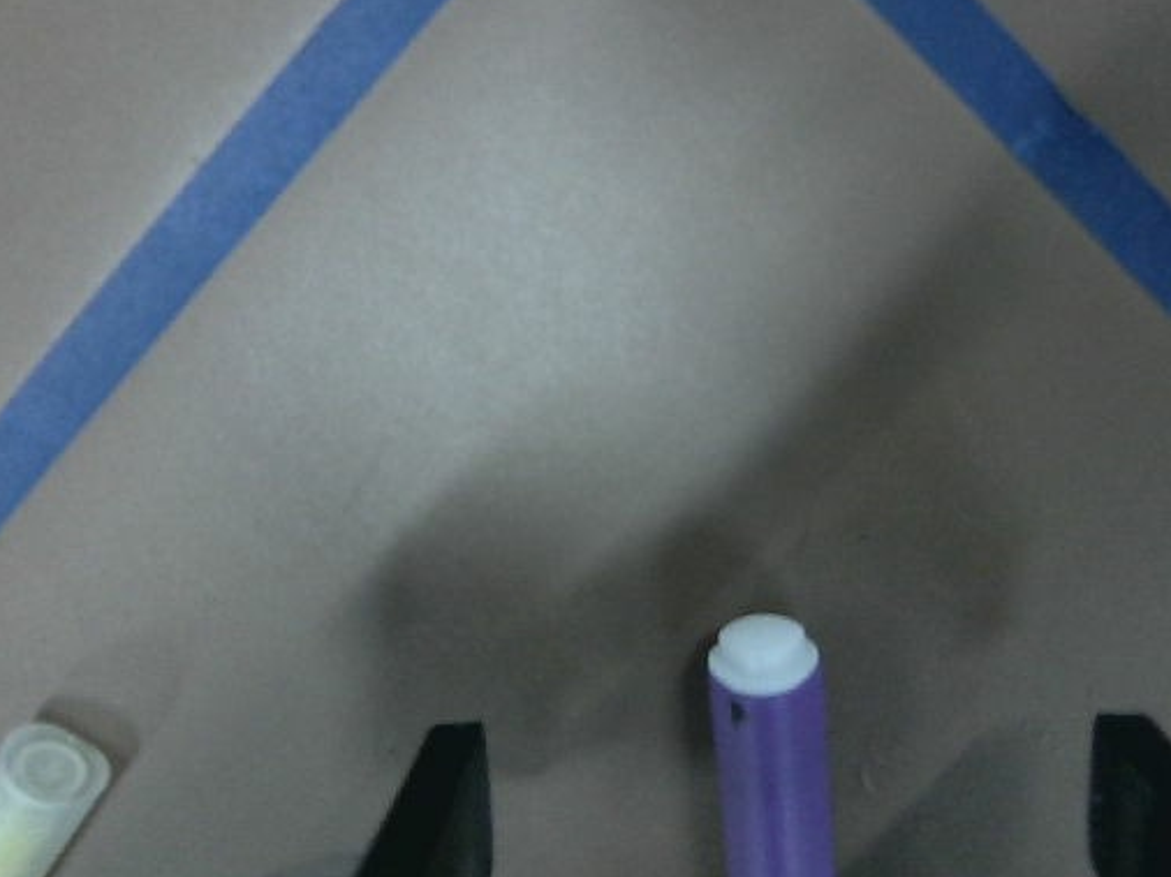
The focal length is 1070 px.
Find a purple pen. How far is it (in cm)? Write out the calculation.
Position in the image: (764, 660)
Edge pixels: (720, 770), (826, 763)
Apparent span = √((826 - 720)² + (770 - 763)²) = 106 px
Real span ≈ 1.5 cm
Depth = focal length · real span / apparent span = 1070 · 1.5 / 106 = 15.1 cm
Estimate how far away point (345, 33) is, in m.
0.14
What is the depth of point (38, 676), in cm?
15.9
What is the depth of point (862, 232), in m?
0.14
